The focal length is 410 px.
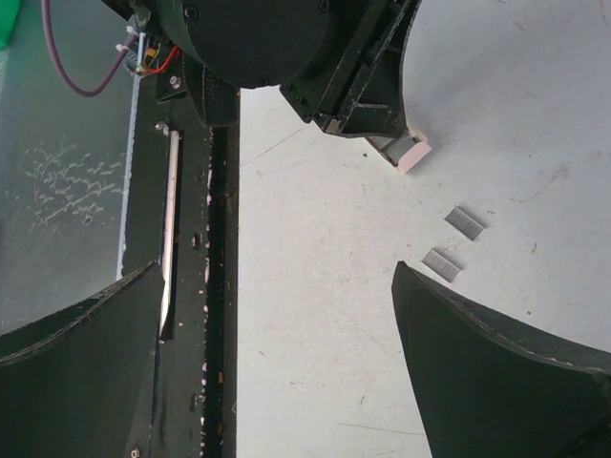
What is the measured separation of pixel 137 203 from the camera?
1.512 ft

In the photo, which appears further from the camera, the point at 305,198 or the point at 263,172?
the point at 263,172

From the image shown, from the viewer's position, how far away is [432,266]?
31.4 centimetres

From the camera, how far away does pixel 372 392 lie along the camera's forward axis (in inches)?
12.28

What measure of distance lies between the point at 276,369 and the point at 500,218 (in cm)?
21.3

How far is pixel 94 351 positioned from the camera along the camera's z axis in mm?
92

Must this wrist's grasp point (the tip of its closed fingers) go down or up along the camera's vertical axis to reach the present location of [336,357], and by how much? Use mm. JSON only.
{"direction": "down", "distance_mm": 85}

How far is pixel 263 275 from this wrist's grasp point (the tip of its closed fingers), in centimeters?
22.9

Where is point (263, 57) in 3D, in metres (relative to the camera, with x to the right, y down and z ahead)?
(-0.016, -0.063, 0.151)

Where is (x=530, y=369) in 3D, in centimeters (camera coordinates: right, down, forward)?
(3.8, 2.4, 7.1)

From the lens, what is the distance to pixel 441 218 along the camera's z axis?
320mm

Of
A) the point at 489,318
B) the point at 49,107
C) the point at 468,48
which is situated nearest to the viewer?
the point at 489,318

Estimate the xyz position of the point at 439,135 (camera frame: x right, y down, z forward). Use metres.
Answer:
(0.106, -0.074, 0.335)

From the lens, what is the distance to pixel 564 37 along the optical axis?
1.021 feet

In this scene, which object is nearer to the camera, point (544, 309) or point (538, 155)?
point (544, 309)

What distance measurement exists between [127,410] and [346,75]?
0.685 ft

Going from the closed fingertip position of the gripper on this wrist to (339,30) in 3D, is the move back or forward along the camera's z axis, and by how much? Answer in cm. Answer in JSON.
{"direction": "forward", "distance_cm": 8.3}

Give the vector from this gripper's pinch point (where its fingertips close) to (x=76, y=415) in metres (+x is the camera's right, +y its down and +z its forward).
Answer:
(-0.038, 0.023, -0.065)

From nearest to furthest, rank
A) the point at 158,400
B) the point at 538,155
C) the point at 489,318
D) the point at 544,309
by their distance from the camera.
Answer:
the point at 489,318, the point at 544,309, the point at 538,155, the point at 158,400

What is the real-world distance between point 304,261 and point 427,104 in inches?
6.56

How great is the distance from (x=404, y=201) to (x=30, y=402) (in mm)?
300

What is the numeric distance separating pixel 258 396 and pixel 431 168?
23.8 centimetres

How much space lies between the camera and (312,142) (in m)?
0.385

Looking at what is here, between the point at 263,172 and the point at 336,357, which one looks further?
the point at 263,172

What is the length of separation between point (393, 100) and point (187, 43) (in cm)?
18.8

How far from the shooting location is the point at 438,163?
13.00 inches

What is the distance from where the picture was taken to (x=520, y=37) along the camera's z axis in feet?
1.065
